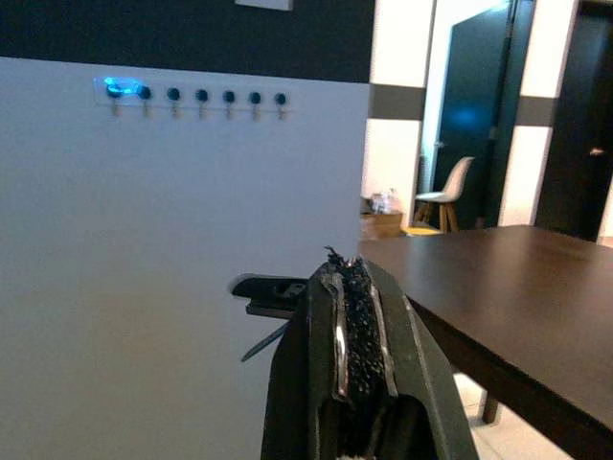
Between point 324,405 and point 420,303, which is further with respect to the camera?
point 420,303

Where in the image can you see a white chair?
(446, 186)

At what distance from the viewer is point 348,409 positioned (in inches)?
2.69

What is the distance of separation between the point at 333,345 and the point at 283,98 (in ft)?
1.744

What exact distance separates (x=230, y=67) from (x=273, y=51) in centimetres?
6.5

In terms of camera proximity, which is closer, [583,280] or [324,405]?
[324,405]

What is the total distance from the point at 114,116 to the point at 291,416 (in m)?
0.537

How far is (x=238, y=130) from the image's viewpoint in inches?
21.89

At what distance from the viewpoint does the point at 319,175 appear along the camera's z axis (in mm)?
606

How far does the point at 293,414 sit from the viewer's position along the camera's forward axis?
2.56 inches

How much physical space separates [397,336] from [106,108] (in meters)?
0.536

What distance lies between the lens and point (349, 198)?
2.069ft

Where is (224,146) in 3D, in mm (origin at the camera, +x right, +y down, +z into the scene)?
(-117, -112, 556)

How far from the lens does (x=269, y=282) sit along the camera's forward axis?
0.447 ft

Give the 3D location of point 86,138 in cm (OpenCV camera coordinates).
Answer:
(-28.7, -11.2, 50.5)

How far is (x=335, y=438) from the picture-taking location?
0.066 meters

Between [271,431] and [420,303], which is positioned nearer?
[271,431]

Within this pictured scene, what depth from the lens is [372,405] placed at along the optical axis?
6.9 centimetres
